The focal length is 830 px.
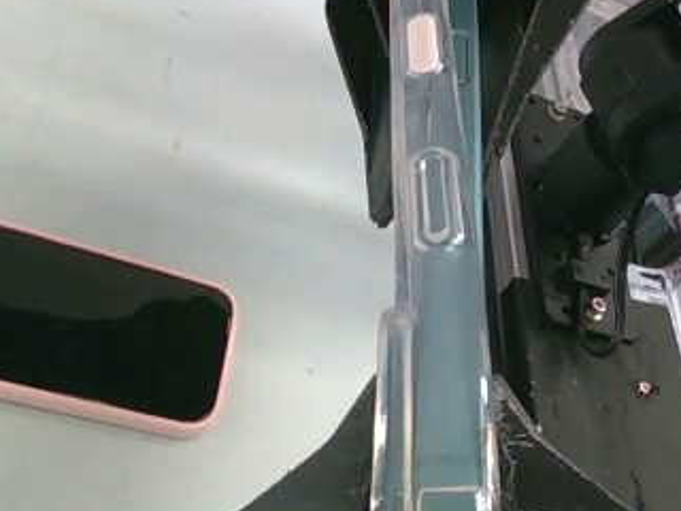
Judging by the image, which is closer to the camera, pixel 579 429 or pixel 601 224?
pixel 579 429

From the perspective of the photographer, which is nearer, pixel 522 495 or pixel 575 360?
pixel 522 495

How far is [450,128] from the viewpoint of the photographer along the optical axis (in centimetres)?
12.0

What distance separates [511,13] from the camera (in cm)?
22.1

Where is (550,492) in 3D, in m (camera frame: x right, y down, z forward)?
(0.023, 0.026, 0.088)

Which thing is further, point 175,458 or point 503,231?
point 503,231

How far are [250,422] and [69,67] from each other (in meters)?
0.215

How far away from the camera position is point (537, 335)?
464 millimetres

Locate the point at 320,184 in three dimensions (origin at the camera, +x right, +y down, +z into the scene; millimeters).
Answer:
(-10, -40, 475)

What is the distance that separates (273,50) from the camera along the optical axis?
1.733 ft

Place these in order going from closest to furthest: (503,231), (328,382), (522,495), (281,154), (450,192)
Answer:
(522,495), (450,192), (328,382), (281,154), (503,231)

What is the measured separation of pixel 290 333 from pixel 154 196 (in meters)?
0.096

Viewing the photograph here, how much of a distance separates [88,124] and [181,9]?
117 mm

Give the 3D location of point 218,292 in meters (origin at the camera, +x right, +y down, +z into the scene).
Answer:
(-0.056, 0.018, 0.398)

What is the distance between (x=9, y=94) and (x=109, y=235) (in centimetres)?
9.1

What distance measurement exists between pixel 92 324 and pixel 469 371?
29.7cm

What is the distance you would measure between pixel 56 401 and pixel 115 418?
0.024 meters

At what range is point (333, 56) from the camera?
1.794ft

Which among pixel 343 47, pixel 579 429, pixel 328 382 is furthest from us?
pixel 579 429

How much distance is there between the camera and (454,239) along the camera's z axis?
0.105 meters

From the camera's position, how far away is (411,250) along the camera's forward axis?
105 mm

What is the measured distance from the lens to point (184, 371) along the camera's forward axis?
36.8 cm

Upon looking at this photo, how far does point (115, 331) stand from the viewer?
367mm
